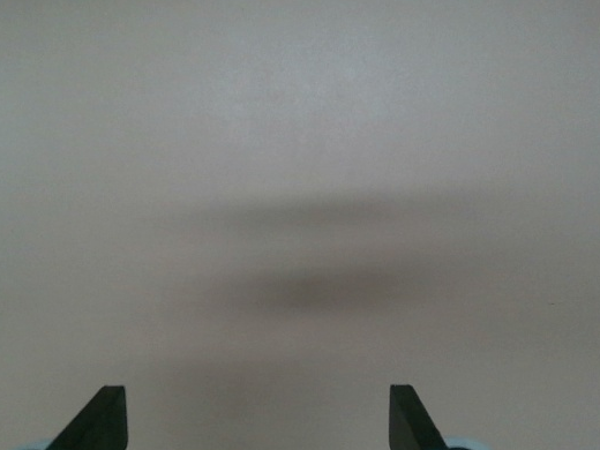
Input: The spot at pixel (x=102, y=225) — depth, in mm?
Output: 476 mm
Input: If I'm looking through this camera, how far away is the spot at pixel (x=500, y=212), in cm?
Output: 47.2 cm
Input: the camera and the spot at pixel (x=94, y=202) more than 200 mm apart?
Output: yep
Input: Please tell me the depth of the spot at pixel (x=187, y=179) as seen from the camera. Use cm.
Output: 47.0 cm
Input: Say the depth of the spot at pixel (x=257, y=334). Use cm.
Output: 49.7 cm
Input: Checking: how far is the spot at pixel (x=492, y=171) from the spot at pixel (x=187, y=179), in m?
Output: 0.317 m
